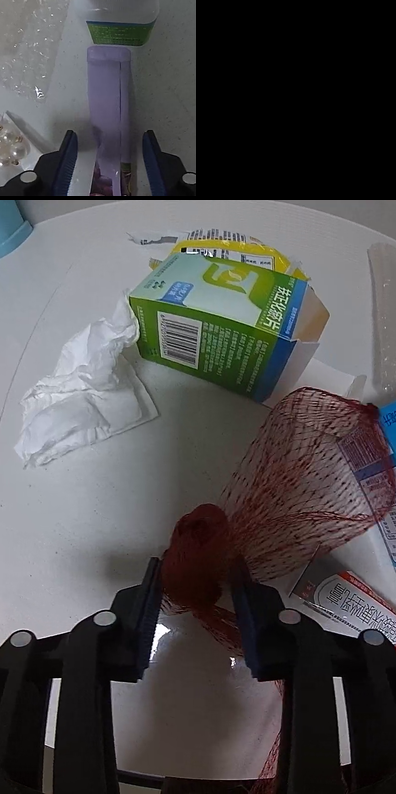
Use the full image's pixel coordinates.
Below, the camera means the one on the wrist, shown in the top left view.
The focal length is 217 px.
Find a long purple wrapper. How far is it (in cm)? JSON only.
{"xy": [110, 115], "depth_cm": 12.6}
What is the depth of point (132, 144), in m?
0.13
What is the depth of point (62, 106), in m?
0.13
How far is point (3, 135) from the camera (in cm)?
12.4
